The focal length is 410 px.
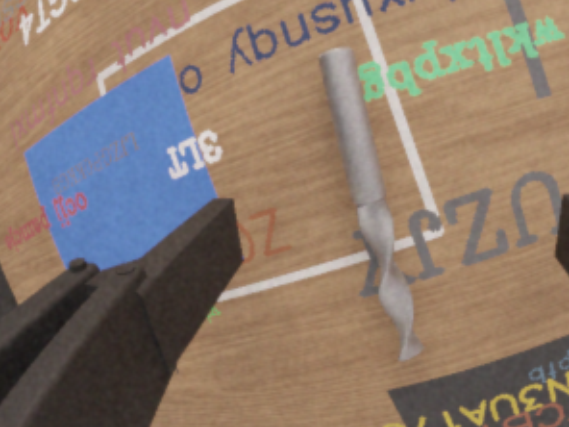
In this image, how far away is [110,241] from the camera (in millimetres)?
181

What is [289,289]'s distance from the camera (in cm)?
15.7

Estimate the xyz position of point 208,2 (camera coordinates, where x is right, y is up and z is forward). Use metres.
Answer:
(-0.032, 0.075, 0.137)

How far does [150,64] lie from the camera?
0.15 m

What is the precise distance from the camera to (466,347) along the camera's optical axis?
143 millimetres

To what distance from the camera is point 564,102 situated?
0.11 m

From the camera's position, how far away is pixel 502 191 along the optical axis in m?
0.12

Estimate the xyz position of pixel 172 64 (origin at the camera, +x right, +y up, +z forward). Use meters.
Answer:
(-0.046, 0.054, 0.148)

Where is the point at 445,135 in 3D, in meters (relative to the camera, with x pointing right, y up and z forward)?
(0.052, 0.025, 0.124)

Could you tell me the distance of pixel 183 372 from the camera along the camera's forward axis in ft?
0.62

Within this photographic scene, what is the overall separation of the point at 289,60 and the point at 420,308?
0.10 meters

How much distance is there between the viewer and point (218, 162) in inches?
5.98

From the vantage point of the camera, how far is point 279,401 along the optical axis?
0.18 metres
